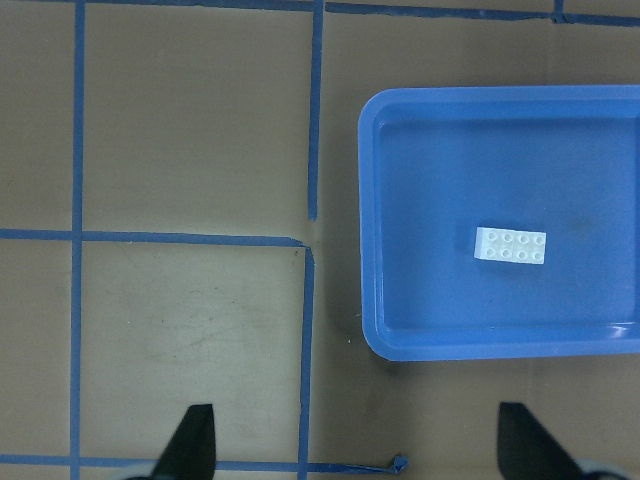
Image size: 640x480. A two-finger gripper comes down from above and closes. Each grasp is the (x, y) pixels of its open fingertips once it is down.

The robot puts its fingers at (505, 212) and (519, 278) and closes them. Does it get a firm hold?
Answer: Yes

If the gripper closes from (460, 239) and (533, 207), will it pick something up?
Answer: No

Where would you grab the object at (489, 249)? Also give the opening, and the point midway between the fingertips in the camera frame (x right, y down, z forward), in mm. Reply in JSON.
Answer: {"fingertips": [[503, 270], [509, 220]], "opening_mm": 52, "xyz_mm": [190, 4, 480]}

